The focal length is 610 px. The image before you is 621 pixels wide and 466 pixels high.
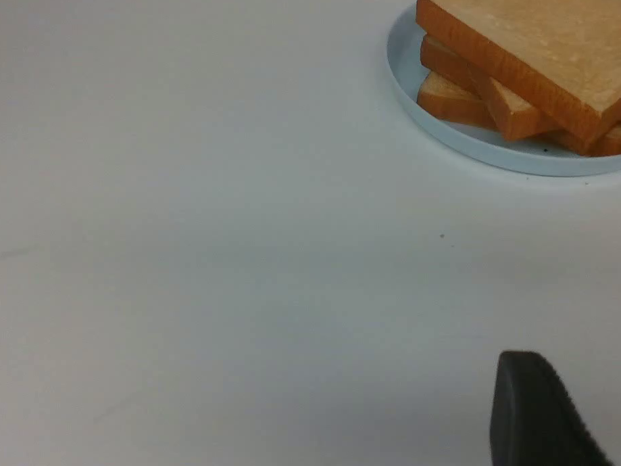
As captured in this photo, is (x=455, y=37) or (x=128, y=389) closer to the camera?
(x=128, y=389)

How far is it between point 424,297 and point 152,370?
118 millimetres

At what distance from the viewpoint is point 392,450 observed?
0.223 metres

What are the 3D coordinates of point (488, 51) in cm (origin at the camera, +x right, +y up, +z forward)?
(8.4, 8.5, 28.3)

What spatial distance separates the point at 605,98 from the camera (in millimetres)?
256

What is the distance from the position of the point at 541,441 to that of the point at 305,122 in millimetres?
281

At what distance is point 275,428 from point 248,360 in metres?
0.031

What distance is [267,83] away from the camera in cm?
37.1

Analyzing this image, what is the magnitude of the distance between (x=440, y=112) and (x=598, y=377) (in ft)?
0.550

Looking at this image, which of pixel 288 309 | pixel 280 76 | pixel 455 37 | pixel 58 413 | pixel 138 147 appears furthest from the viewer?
pixel 280 76

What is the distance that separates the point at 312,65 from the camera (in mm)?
384

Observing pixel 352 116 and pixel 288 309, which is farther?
pixel 352 116

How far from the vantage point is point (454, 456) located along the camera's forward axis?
221mm

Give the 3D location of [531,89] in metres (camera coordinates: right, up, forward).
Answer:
(0.100, 0.065, 0.272)

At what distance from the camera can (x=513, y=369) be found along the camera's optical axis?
103 millimetres

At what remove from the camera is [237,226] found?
0.296 meters

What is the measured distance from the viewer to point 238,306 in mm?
266

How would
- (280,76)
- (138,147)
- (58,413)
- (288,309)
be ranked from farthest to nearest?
1. (280,76)
2. (138,147)
3. (288,309)
4. (58,413)

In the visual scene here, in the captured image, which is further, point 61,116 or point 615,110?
point 61,116

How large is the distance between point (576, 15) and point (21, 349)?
29.4 centimetres

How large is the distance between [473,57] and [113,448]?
232 mm

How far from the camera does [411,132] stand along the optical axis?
1.123 feet

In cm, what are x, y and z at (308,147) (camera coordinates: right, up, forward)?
(-0.1, 4.7, 33.3)
